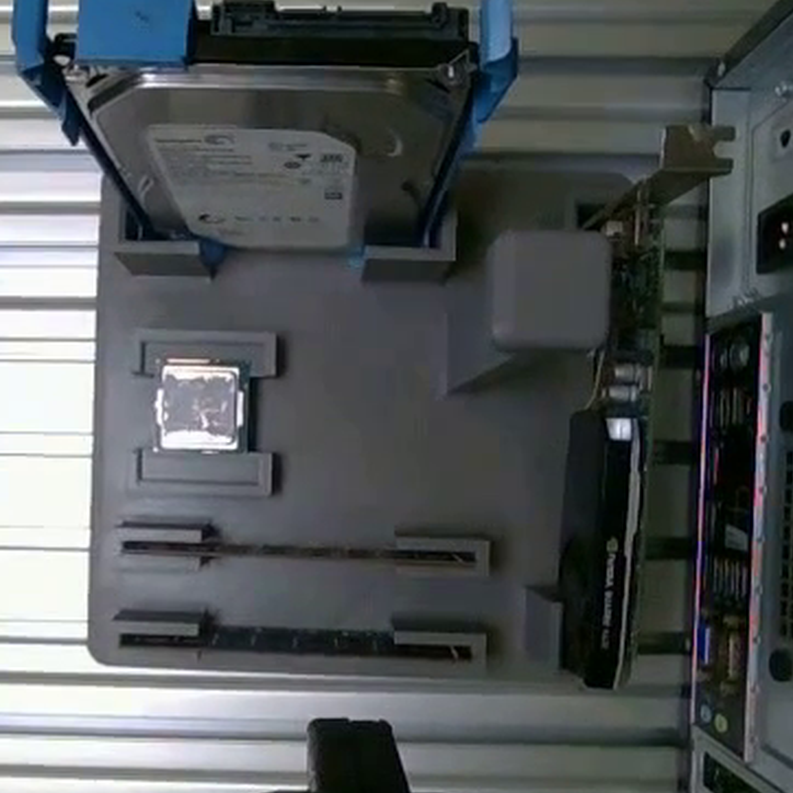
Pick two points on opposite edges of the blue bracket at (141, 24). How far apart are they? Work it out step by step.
Actual size ≈ 2.7 cm
Edge pixels: (79, 24), (193, 24)
Size in the image = 193 - 79 = 114 px
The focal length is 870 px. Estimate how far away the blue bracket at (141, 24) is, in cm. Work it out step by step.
Depth = focal length * actual size / size in the image = 870 * 2.7 / 114 = 20.6 cm
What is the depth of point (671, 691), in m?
0.355
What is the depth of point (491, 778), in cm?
35.6
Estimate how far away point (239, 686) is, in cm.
36.1
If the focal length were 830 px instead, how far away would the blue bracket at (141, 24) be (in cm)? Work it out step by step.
Depth = focal length * actual size / size in the image = 830 * 2.7 / 114 = 19.7 cm
